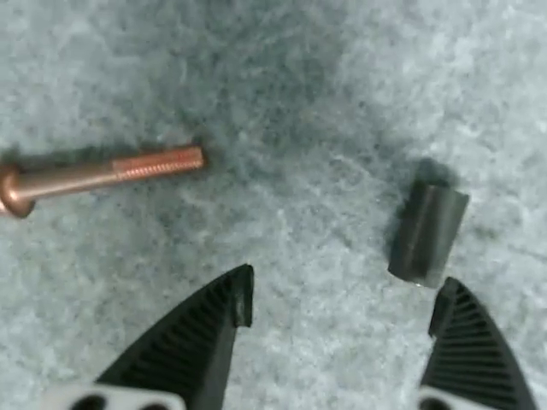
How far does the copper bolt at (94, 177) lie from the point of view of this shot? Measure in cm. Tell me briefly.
Somewhere near 13.7 cm.
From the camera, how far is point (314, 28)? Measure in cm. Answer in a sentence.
It's about 13.4 cm away.
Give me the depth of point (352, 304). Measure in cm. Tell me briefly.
Depth: 14.6 cm.
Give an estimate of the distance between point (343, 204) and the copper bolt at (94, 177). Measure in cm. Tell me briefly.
Best guess: 8.9 cm.
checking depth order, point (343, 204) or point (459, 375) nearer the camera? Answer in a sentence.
Point (459, 375) is nearer.
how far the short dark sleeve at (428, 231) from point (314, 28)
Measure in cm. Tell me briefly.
About 8.0 cm.
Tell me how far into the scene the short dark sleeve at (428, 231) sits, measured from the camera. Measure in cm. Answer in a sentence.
Its depth is about 13.1 cm.
